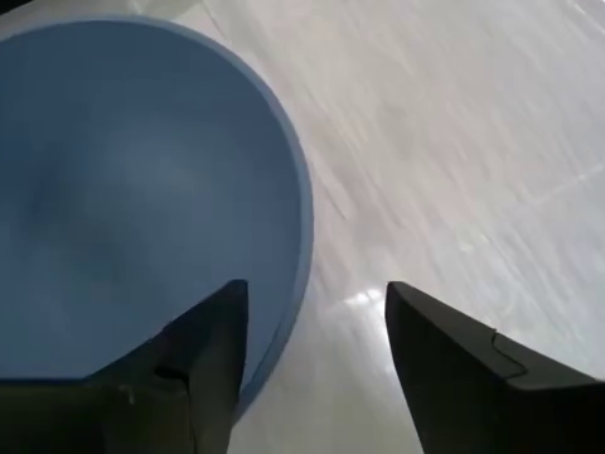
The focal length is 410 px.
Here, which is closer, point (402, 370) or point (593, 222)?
point (402, 370)

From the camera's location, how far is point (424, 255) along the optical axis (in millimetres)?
182

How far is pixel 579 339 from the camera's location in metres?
0.167

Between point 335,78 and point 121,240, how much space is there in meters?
0.138

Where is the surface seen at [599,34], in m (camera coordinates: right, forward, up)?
(0.153, 0.220, 0.099)

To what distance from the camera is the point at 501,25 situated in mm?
227

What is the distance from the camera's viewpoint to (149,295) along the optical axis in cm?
16.9

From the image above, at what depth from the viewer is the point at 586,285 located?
0.175 metres

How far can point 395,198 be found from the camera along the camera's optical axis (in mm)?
193

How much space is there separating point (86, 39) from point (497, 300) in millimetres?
196

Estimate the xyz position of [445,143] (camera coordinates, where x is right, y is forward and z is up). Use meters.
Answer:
(0.069, 0.202, 0.041)

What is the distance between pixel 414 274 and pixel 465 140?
0.073 metres

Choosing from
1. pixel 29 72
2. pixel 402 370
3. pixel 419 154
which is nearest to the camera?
pixel 402 370

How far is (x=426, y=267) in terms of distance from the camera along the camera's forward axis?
0.180 metres

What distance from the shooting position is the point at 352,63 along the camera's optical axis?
0.223 meters

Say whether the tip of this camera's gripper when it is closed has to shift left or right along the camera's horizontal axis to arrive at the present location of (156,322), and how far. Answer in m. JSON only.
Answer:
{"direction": "left", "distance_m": 0.063}

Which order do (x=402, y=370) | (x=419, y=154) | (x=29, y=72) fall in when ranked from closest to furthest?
(x=402, y=370) < (x=29, y=72) < (x=419, y=154)

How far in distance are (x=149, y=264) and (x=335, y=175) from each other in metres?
0.096

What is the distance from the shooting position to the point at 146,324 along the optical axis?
0.164m

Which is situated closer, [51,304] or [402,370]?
[402,370]

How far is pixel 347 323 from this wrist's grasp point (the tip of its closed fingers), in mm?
69

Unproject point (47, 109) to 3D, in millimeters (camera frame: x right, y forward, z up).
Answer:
(-108, 163, 50)

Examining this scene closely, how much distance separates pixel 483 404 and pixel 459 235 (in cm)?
12.9

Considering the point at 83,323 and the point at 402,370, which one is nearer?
the point at 402,370

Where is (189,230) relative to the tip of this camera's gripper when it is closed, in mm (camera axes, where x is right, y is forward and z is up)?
(-52, 65, 18)

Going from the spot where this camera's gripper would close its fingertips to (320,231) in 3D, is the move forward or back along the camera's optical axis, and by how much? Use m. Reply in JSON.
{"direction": "forward", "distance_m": 0.079}

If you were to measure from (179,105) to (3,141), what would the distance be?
0.250 feet
